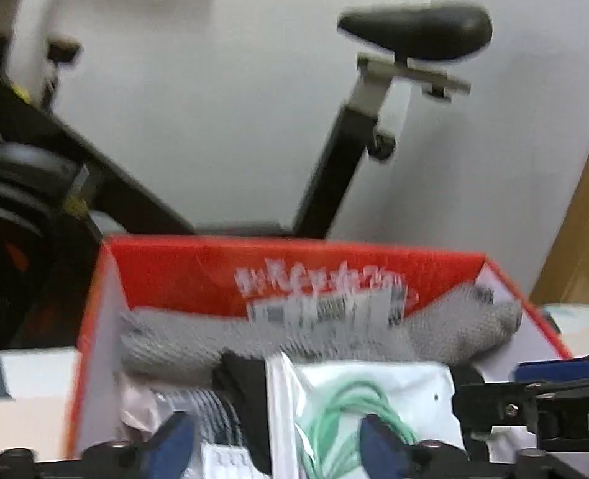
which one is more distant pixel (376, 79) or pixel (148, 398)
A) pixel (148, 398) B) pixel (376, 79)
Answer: B) pixel (376, 79)
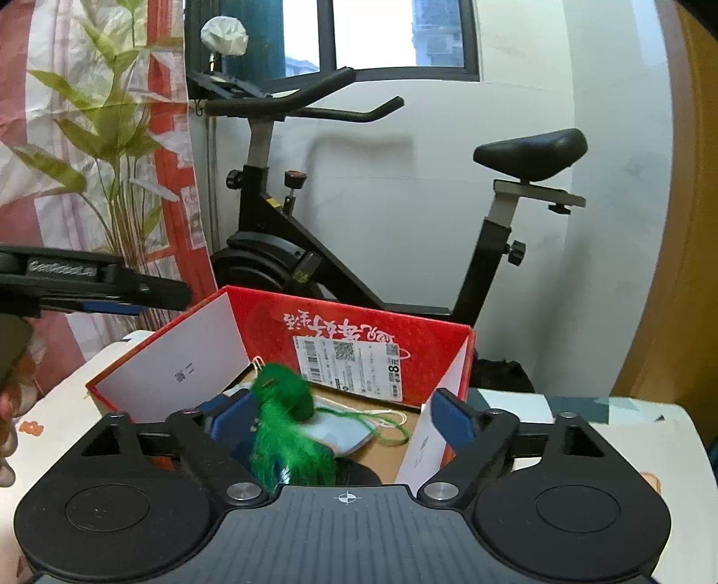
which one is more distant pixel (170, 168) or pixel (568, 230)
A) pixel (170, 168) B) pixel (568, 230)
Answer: B) pixel (568, 230)
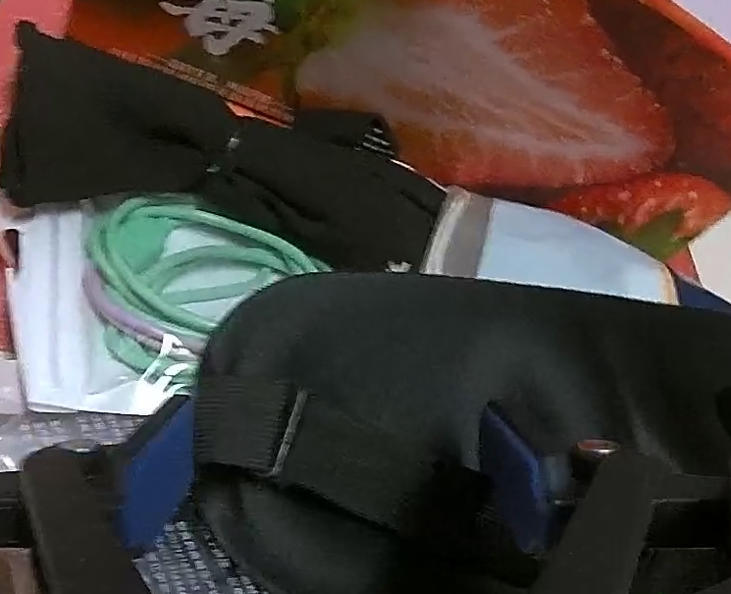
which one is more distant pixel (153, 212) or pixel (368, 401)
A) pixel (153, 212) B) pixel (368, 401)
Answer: A) pixel (153, 212)
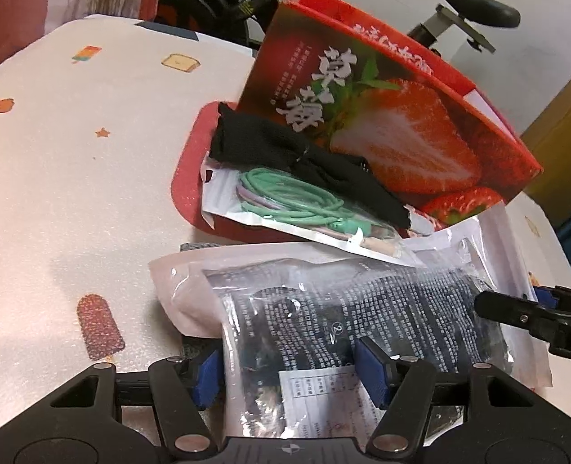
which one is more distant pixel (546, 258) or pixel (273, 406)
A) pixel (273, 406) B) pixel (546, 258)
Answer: B) pixel (546, 258)
